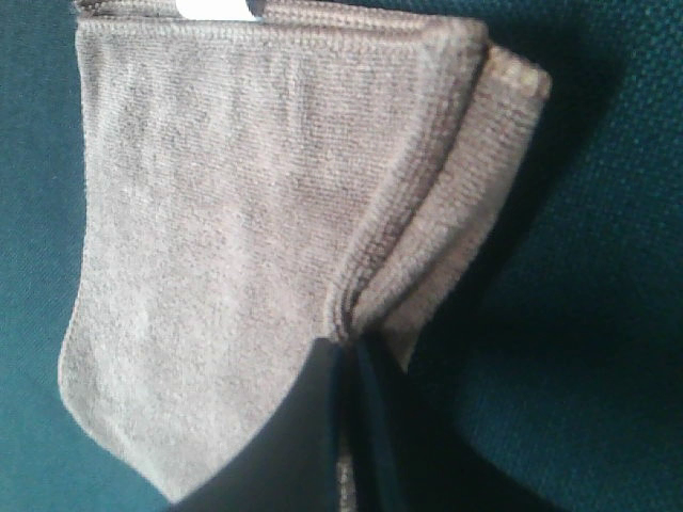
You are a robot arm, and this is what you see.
Given the spot at pixel (x=540, y=68) and the towel seen at (x=245, y=214), return the one closer to the camera.
1) the spot at pixel (x=540, y=68)
2) the towel seen at (x=245, y=214)
1)
What is the direct line distance between the towel seen at (x=245, y=214) and the spot at pixel (x=511, y=313)?
1) 11.6 centimetres
2) 7.9 centimetres
2)
Nearer to camera: the spot at pixel (x=377, y=142), or the spot at pixel (x=217, y=280)?
1) the spot at pixel (x=377, y=142)
2) the spot at pixel (x=217, y=280)
1)
Tell which is farther away: the spot at pixel (x=511, y=313) or the spot at pixel (x=222, y=30).
1) the spot at pixel (x=222, y=30)
2) the spot at pixel (x=511, y=313)
1)
Depth estimate for the spot at pixel (x=553, y=372), please.
1) 23.1 centimetres
2) 11.7 centimetres
3) 45.5 centimetres
4) 89.8 centimetres
2)
How much distance separates the camera from the spot at pixel (x=575, y=219)?
1) 11.0 centimetres
2) 21.8 centimetres
3) 42.9 centimetres
1)
